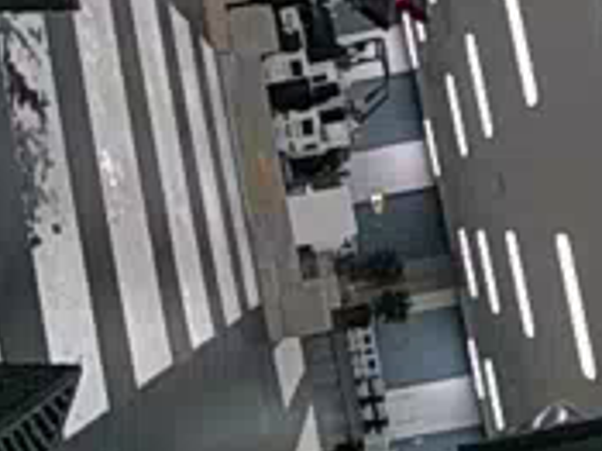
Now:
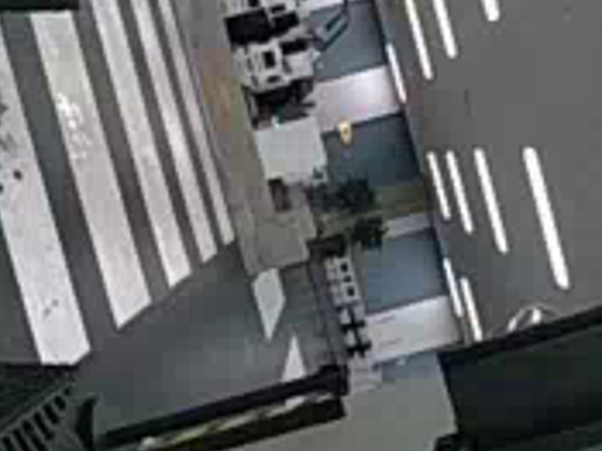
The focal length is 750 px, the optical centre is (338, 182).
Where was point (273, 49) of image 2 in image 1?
[312, 118]
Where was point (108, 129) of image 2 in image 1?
[146, 186]
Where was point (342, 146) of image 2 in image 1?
[373, 217]
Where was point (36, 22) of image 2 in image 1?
[87, 78]
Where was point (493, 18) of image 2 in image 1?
[532, 103]
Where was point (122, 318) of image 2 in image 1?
[143, 377]
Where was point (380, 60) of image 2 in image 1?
[416, 134]
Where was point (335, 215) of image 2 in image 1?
[361, 285]
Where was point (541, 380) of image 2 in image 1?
out of view
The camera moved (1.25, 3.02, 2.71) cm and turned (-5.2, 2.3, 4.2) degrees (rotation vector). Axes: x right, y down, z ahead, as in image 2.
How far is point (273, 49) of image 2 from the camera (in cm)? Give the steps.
Match in image 1: (312, 118)
Lens distortion: small
Corrected for the turn = (312, 118) rotated by (5.2, -2.3, -4.2) degrees = (274, 52)
Disparity in y = 52 - 49 = 3 px, too small to triangulate
Depth: about 928.2 cm
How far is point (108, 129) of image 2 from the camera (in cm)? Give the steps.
Match in image 1: (146, 186)
Lens distortion: small
Corrected for the turn = (146, 186) rotated by (5.2, -2.3, -4.2) degrees = (111, 133)
Disparity in y = 133 - 129 = 4 px, too small to triangulate
Depth: about 368.2 cm
